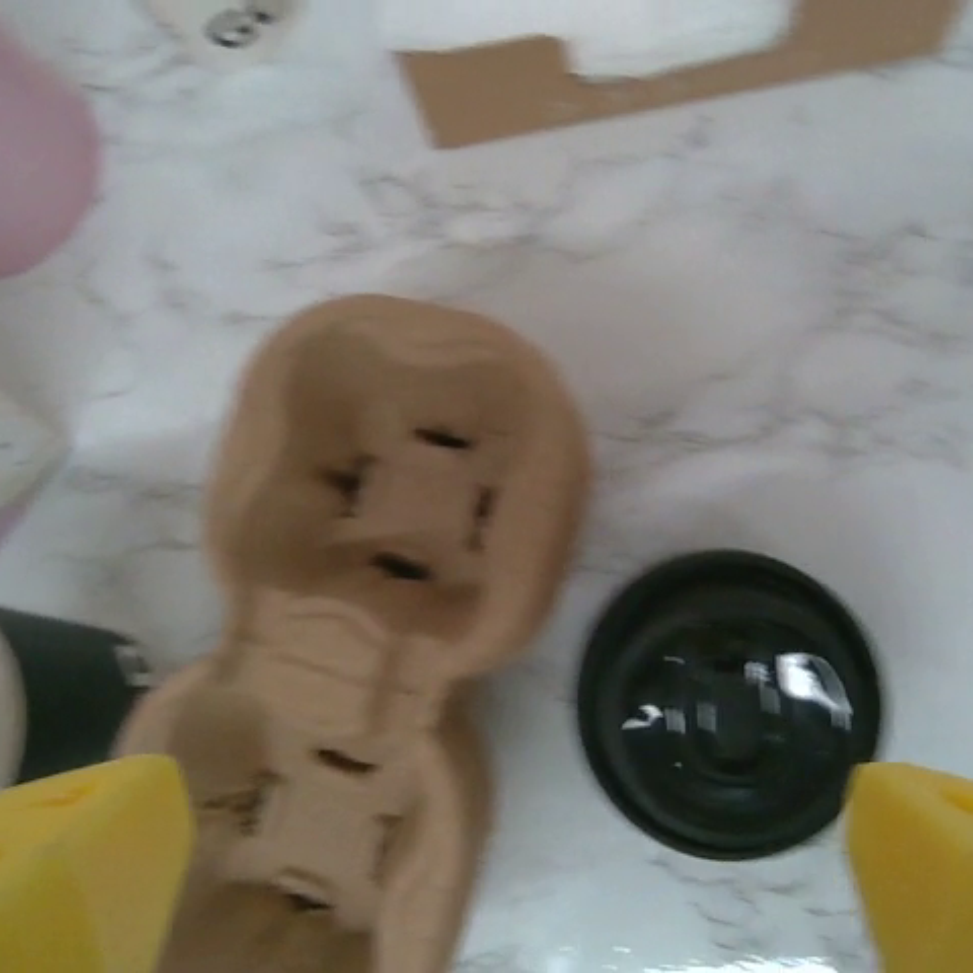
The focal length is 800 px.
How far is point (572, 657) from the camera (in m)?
0.289
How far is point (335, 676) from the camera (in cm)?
22.6
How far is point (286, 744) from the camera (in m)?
0.262
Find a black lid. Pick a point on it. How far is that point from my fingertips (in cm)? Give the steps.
Where the fingertips would meet: pixel (516, 796), depth ≈ 9.3 cm
Black lid: pixel (726, 694), depth ≈ 23.6 cm
Ahead = object depth - fingertip depth = 23.6 - 9.3 = 14.3 cm
Right of the fingertips ≈ 6.3 cm
Down from the fingertips ≈ 2.4 cm
Total distance = √(ahead² + right² + down²) = √(14.3² + 6.3² + 2.4²) = 15.8 cm
